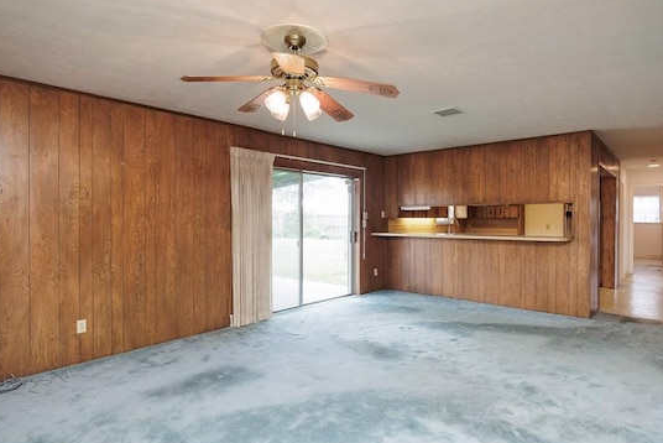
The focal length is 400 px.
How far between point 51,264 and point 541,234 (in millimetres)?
5880

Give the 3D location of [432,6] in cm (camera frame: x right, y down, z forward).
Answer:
(55, -116, 215)

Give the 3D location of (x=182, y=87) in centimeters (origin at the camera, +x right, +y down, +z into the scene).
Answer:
(-130, -118, 359)

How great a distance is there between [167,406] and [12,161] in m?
2.41

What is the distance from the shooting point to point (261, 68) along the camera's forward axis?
10.2 feet

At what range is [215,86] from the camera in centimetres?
352

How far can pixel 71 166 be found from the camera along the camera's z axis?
376 centimetres

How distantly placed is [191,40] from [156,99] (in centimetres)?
154

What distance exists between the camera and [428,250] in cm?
684

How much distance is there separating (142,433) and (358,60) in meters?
2.83

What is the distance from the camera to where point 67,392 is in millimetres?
3151

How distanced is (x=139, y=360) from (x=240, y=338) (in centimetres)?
102

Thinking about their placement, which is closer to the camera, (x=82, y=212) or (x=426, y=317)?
(x=82, y=212)

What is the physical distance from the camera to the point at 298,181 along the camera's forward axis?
5.88 meters

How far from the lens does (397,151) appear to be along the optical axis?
6798mm

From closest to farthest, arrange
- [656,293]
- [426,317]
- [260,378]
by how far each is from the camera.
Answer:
[260,378] < [426,317] < [656,293]

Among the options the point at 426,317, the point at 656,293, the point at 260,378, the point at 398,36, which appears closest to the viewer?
the point at 398,36

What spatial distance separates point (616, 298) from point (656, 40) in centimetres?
528

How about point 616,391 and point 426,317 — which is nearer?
point 616,391

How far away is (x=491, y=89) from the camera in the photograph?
139 inches

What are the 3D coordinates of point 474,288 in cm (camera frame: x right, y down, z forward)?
(226, 107, 625)

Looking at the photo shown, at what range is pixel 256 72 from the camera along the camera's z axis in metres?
3.20

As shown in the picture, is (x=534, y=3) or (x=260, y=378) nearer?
(x=534, y=3)
